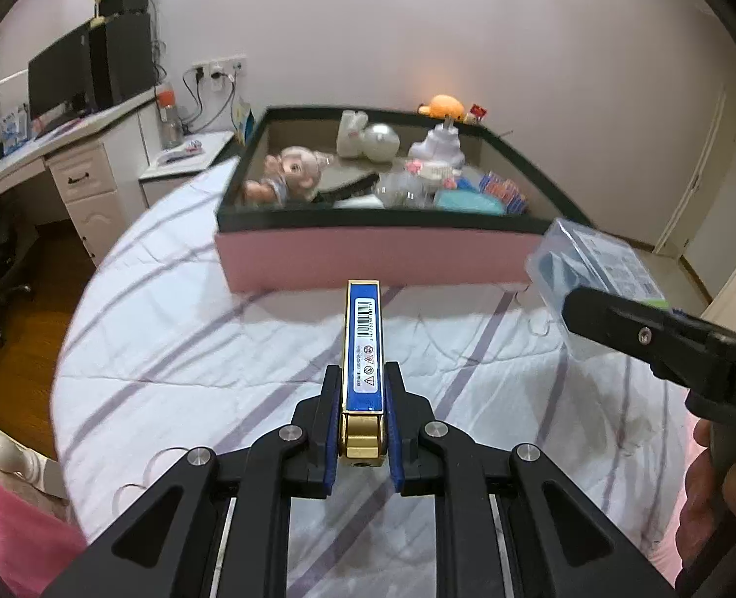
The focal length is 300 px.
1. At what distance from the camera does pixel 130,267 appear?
17.5 cm or so.
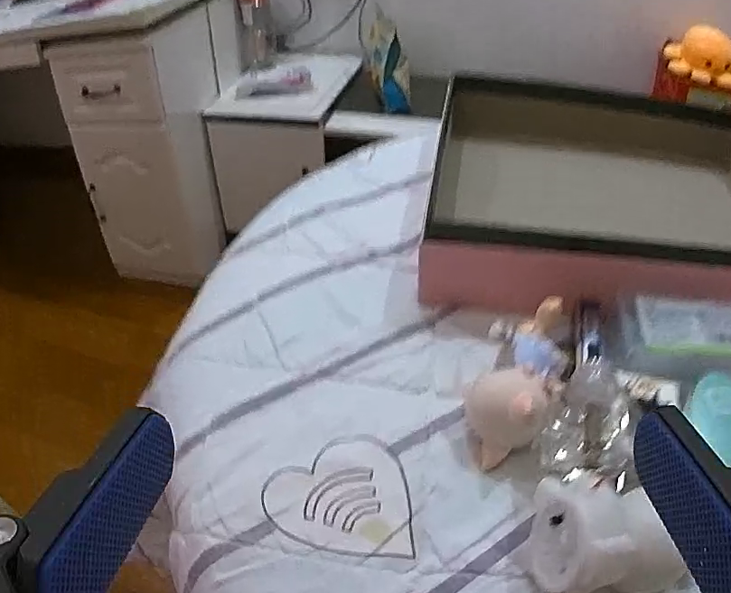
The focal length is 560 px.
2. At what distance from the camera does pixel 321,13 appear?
135.2 cm or so.
